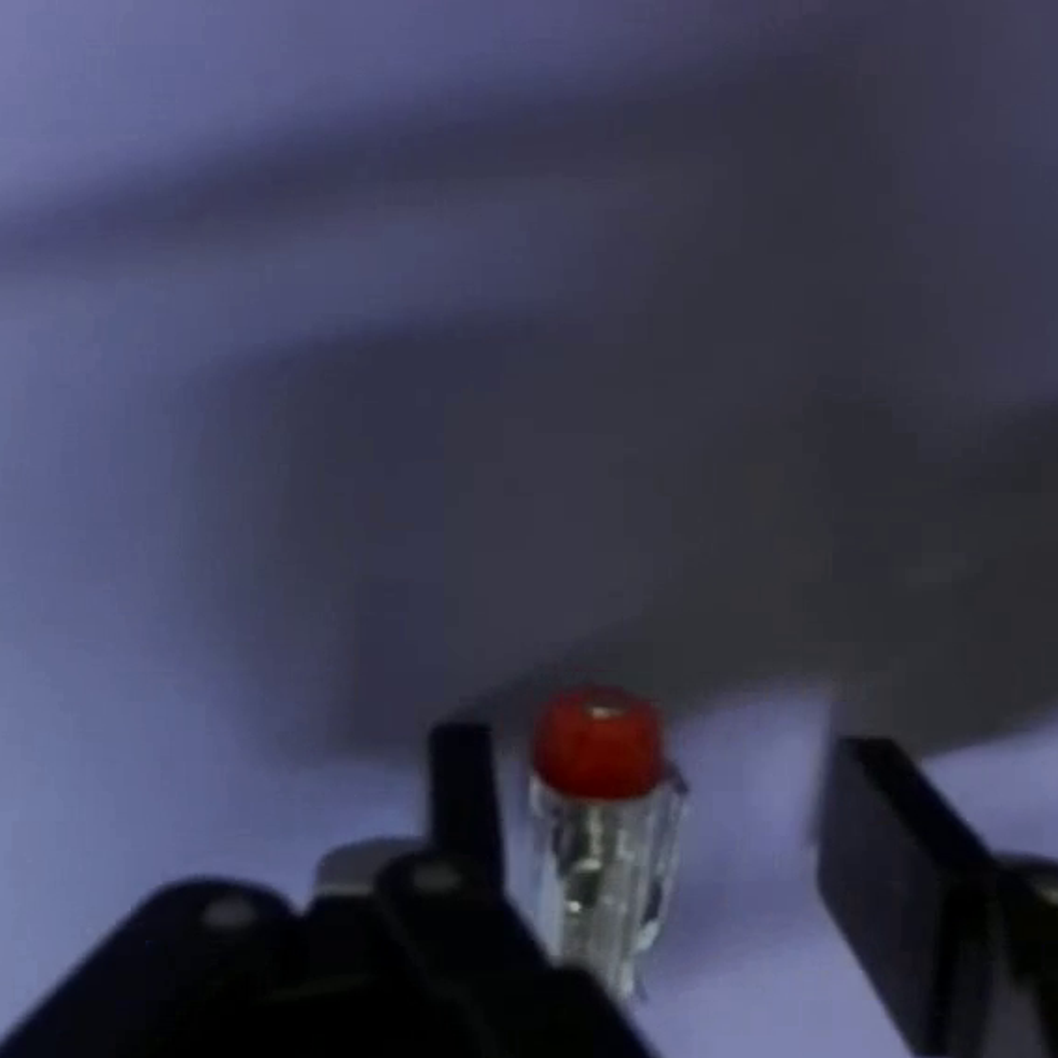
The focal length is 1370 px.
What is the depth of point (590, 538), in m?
0.163
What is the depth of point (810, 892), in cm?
18.5
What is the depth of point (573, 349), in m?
0.154
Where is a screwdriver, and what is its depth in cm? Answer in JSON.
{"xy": [601, 844], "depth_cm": 17.0}
